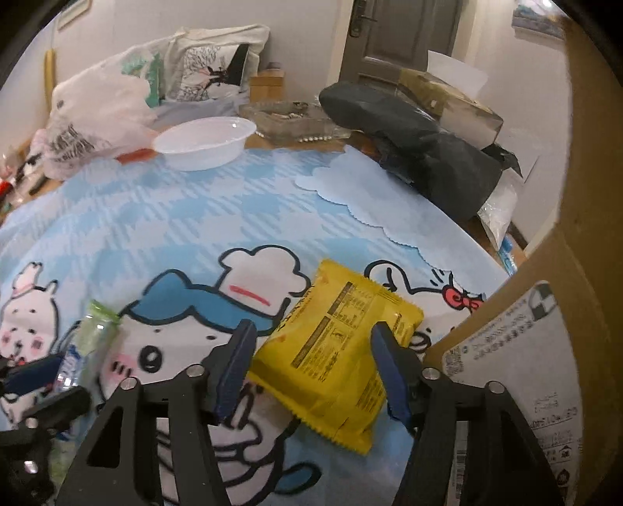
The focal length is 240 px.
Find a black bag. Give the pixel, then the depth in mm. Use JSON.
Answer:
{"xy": [420, 144], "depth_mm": 203}

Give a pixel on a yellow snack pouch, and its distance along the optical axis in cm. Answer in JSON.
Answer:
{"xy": [338, 350], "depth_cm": 11.7}

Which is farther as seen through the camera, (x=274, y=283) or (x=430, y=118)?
(x=430, y=118)

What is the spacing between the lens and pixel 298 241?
0.19m

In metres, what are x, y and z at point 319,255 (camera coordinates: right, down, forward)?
(0.007, -0.008, 0.184)

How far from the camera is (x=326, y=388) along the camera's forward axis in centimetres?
10.3

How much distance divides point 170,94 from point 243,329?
155.1cm

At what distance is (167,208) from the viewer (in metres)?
0.20

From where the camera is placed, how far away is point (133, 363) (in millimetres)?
107

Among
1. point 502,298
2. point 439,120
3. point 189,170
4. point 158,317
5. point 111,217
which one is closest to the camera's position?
point 502,298

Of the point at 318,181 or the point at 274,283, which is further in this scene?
the point at 318,181

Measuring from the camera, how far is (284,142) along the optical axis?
0.32 metres

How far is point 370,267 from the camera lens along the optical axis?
18.3cm

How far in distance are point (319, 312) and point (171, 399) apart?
0.297 ft

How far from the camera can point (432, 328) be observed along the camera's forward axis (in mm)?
152

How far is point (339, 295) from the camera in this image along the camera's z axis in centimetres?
14.1

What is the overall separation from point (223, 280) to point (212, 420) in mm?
108

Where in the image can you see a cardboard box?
(551, 354)

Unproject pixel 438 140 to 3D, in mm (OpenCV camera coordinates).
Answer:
(126, -123, 189)

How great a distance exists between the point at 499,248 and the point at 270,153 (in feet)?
1.04
